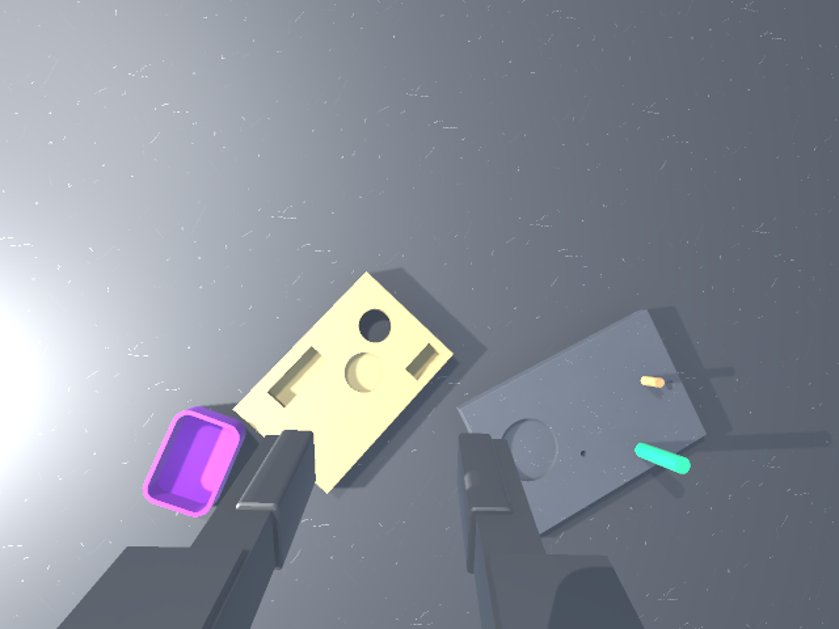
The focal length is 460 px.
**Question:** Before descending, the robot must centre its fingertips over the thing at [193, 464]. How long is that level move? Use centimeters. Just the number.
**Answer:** 13.2

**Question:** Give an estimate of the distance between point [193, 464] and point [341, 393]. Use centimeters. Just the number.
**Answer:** 12.1

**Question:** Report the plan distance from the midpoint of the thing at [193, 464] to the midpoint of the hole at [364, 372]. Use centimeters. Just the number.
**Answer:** 13.6

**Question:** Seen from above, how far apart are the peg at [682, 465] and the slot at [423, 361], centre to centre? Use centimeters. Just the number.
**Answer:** 19.9

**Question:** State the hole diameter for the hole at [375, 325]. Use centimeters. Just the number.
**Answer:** 2.6

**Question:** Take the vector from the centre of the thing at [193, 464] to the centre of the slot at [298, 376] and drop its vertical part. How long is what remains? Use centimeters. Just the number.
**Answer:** 9.3

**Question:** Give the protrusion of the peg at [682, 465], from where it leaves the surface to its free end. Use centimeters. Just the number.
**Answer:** 4.8

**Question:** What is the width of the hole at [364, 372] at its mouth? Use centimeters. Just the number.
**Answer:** 3.1

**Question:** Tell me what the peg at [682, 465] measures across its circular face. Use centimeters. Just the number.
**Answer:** 1.2

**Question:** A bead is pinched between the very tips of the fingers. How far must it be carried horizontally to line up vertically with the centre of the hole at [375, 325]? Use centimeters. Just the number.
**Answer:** 4.7

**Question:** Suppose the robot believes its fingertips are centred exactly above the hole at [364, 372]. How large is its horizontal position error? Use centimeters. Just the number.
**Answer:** 1.0

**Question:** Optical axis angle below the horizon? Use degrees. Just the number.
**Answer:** 81

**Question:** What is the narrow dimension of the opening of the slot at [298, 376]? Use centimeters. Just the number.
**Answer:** 1.7

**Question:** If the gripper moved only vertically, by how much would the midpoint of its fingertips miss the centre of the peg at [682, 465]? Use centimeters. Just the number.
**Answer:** 23.7

